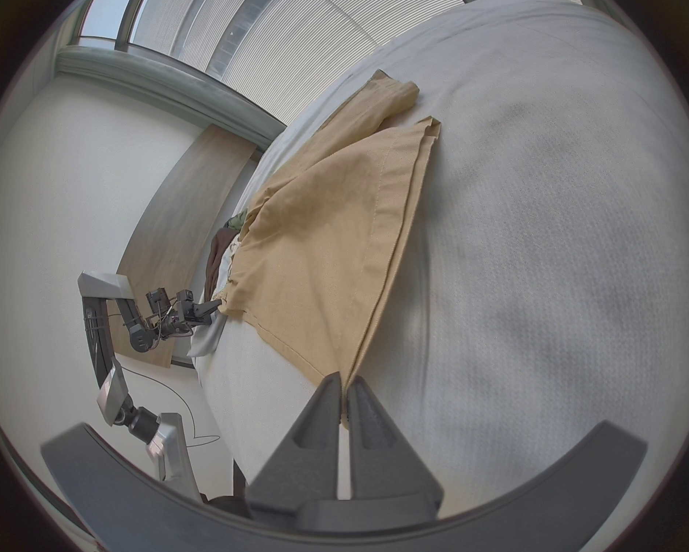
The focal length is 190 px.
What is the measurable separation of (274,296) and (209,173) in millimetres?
1223

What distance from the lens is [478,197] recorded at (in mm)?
94

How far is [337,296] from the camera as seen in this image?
5.48 inches

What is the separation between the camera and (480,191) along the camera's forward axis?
9.3 cm

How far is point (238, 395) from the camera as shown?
0.24m

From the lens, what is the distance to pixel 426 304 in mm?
101

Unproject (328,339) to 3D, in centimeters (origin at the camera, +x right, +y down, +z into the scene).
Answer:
(-1.2, 4.6, 13.5)

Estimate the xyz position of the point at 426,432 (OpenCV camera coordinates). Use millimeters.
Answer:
(41, 78, 74)

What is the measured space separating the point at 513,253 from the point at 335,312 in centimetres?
11.4

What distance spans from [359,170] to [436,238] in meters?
0.08

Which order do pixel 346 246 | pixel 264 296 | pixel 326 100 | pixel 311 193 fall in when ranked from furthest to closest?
pixel 326 100, pixel 264 296, pixel 311 193, pixel 346 246

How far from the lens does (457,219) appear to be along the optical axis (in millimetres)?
101

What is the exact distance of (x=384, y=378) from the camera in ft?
0.34

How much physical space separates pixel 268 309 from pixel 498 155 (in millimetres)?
250

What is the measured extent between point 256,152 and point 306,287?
4.945 ft

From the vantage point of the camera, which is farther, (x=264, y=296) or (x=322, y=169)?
(x=264, y=296)

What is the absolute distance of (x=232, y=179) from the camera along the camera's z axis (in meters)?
1.02

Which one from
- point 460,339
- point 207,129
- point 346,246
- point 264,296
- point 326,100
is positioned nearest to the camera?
point 460,339

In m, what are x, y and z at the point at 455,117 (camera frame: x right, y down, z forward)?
(0.095, -0.134, 0.117)

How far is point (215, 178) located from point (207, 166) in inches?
4.14

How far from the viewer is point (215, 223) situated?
0.96 meters

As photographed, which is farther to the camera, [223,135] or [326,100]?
[223,135]

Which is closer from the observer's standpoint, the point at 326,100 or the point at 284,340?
the point at 284,340
